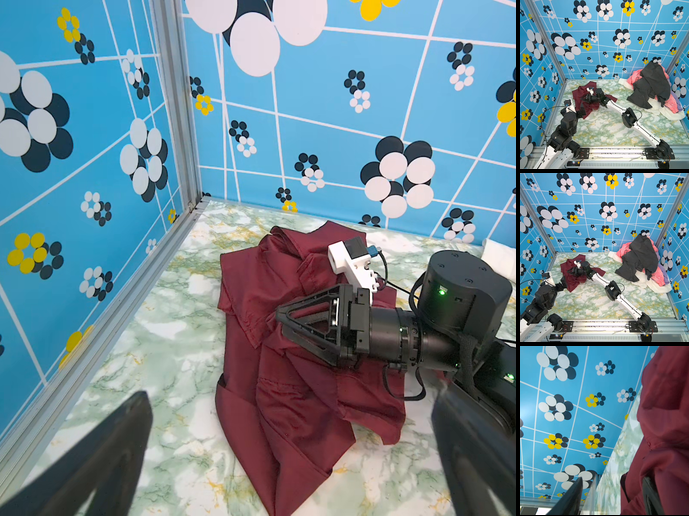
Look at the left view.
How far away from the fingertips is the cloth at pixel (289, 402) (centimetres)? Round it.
28 cm
